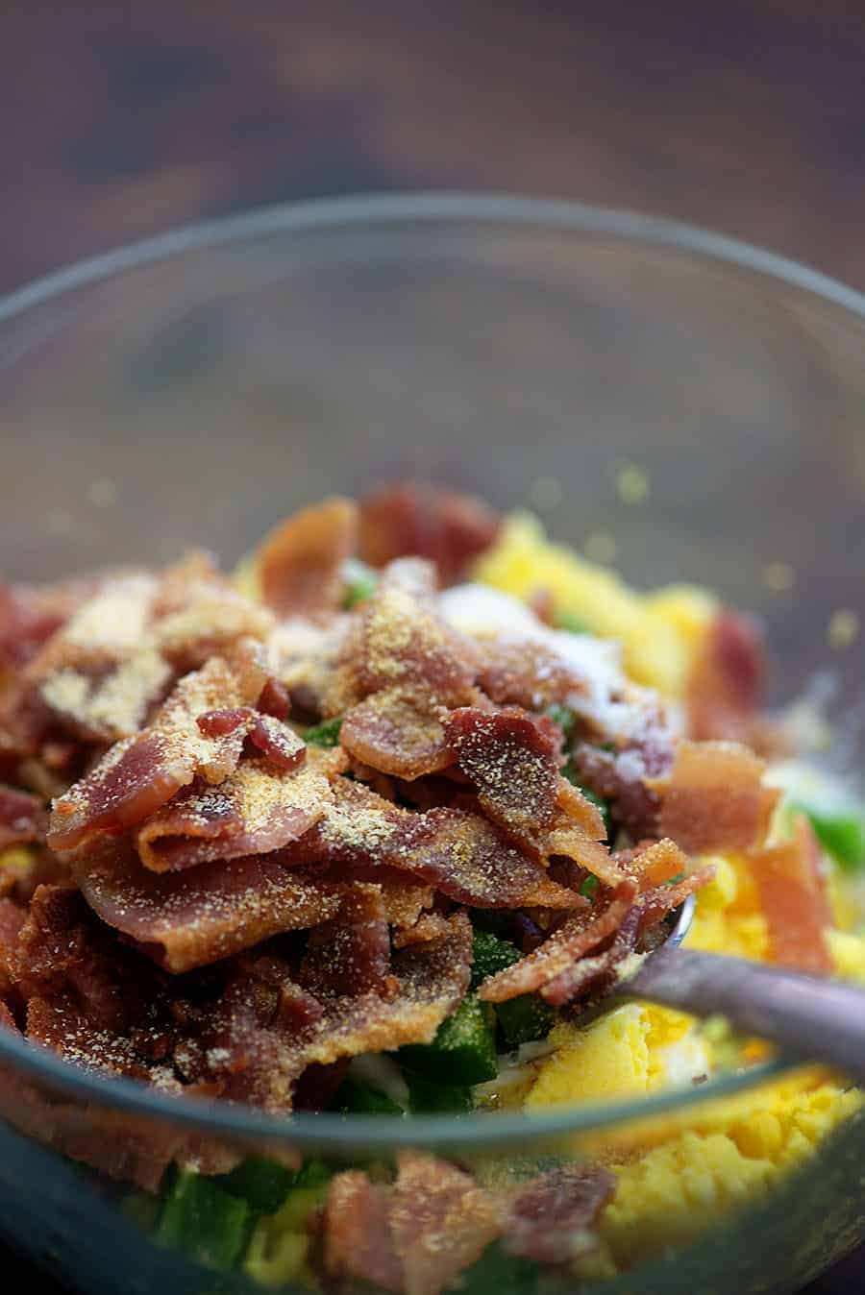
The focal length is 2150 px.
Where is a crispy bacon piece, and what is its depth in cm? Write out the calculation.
Position in the image: (429, 851)
Opposite edges: (320, 822), (581, 897)
Size in the image = √((581 - 320)² + (897 - 822)²) = 272 px
Actual size ≈ 3.7 cm
Depth = focal length · actual size / size in the image = 2150 · 3.7 / 272 = 29.2 cm
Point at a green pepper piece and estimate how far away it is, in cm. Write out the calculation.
Position in the image: (204, 1221)
Opposite edges: (171, 1189), (239, 1257)
Size in the image = √((239 - 171)² + (1257 - 1189)²) = 96 px
Actual size ≈ 1.2 cm
Depth = focal length · actual size / size in the image = 2150 · 1.2 / 96 = 26.9 cm
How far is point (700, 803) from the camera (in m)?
0.330
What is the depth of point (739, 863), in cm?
34.3
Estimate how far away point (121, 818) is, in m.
0.285
